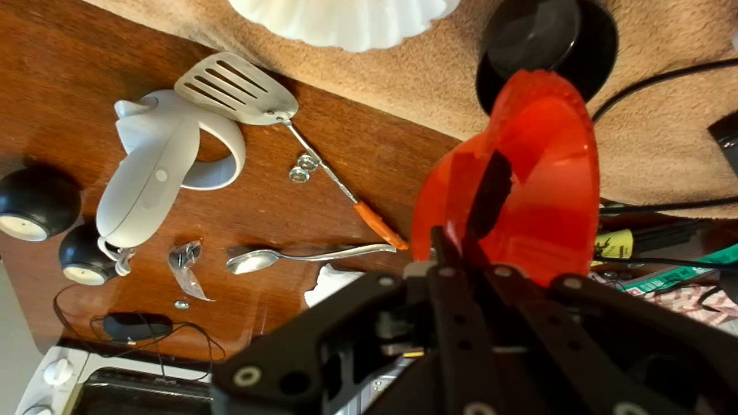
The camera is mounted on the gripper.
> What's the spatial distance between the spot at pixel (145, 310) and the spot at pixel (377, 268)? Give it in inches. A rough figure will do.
16 inches
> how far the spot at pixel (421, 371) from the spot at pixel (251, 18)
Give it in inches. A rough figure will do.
8 inches
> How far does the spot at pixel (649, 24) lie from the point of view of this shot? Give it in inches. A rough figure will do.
11 inches
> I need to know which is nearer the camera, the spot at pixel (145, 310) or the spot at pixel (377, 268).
The spot at pixel (377, 268)
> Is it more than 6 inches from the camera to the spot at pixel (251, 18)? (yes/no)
Yes
